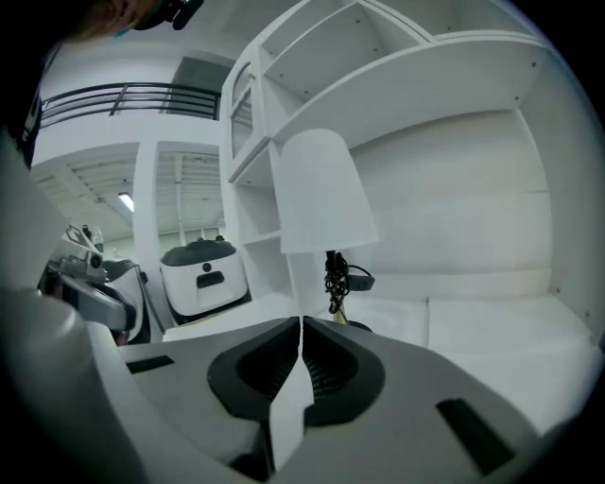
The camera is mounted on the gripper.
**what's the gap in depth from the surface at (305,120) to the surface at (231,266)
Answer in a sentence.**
The distance from the camera to the surface at (231,266) exceeds that to the surface at (305,120) by 58.9 centimeters.

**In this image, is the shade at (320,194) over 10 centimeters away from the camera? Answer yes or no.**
Yes.

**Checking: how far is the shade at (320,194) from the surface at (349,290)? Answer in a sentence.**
The distance separating the shade at (320,194) and the surface at (349,290) is roughly 15.7 centimeters.

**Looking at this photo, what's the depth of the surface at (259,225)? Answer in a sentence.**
The distance from the camera to the surface at (259,225) is 58.8 centimeters.

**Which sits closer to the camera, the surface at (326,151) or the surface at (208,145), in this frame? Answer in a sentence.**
Of the surface at (326,151) and the surface at (208,145), the lower depth value goes to the surface at (326,151).

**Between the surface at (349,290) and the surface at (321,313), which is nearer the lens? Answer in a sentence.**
Between the surface at (321,313) and the surface at (349,290), the one closer to the camera is the surface at (349,290).

